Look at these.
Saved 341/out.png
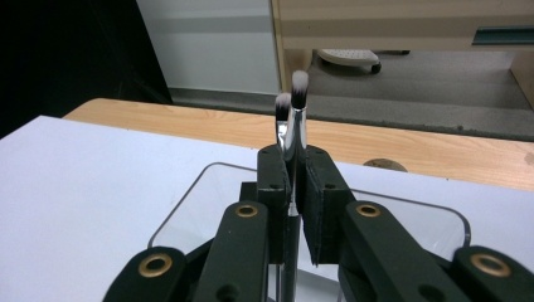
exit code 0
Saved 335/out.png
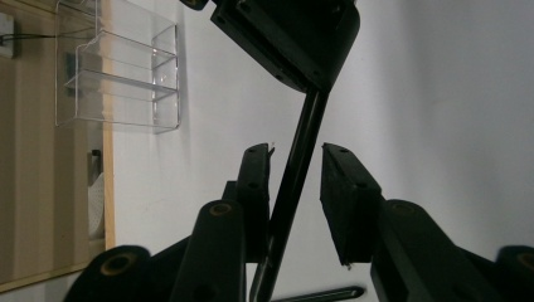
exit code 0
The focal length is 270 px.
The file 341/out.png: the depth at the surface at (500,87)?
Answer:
I'd say 138.8 cm.
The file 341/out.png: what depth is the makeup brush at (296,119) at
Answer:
Its depth is about 9.1 cm.
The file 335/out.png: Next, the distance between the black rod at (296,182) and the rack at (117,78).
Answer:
Just about 23.9 cm.
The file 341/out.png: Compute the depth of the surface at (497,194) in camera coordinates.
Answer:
I'd say 23.2 cm.
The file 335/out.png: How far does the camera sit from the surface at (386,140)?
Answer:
Its depth is about 17.0 cm.
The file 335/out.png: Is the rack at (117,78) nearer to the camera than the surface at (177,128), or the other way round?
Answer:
Going with the rack at (117,78).
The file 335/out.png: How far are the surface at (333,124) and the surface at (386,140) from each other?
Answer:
They're about 3.8 cm apart.
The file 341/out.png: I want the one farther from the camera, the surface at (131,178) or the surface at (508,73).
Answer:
The farther one is the surface at (508,73).
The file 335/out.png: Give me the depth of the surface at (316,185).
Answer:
About 20.0 cm.
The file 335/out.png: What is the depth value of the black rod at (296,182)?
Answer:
9.4 cm from the camera.
